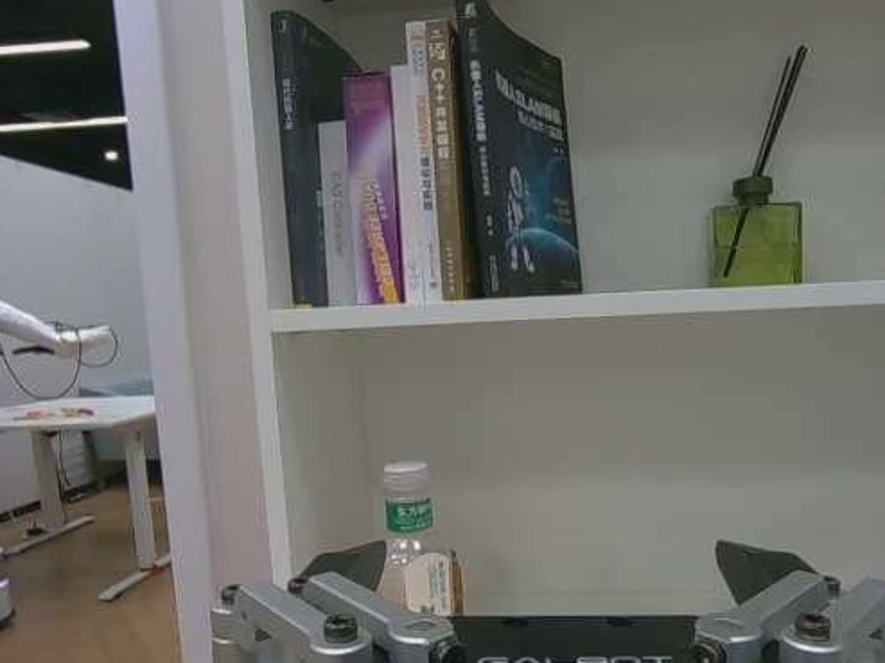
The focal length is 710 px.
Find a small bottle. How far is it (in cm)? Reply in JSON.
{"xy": [771, 248], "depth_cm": 74.5}
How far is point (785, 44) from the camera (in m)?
0.748
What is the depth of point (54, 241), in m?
4.746
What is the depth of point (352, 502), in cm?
78.5
